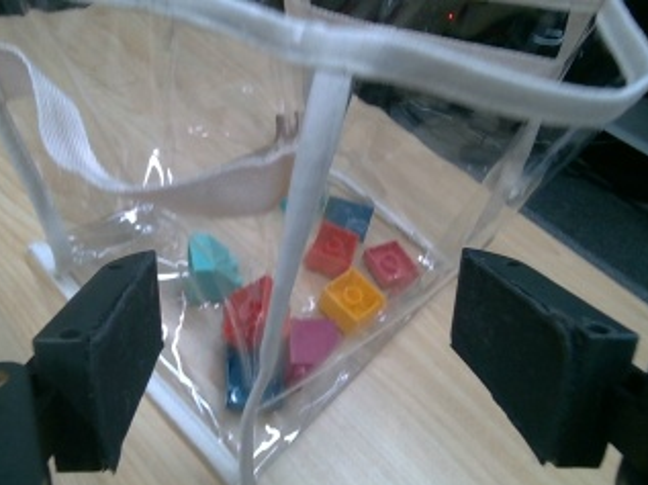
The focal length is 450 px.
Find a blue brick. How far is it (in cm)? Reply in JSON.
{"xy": [213, 281], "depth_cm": 27.5}
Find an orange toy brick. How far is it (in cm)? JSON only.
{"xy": [352, 301], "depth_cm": 29.5}
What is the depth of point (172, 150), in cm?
36.5
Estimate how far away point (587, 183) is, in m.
1.770
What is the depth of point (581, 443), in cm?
6.7
